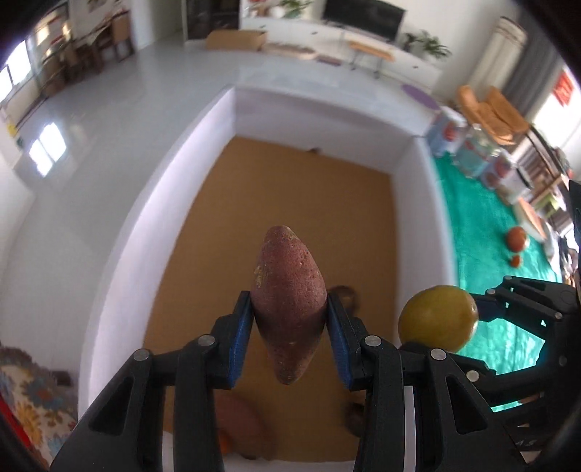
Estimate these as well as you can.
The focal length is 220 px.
How wide does the reddish-brown sweet potato at (x=287, y=294) measure? Tell me briefly. Answer: Roughly 35 mm.
Distance between the reddish-brown sweet potato at (x=287, y=294) and the yellow fruit at (x=445, y=307) please
Tell me briefly. Answer: About 89 mm.
How far back from the lens is the reddish-brown sweet potato at (x=287, y=294)? Tell me briefly. Answer: It's 100 mm away.
How far does the camera sit from the yellow fruit? Tell me briefly. Answer: I'd estimate 99 mm.
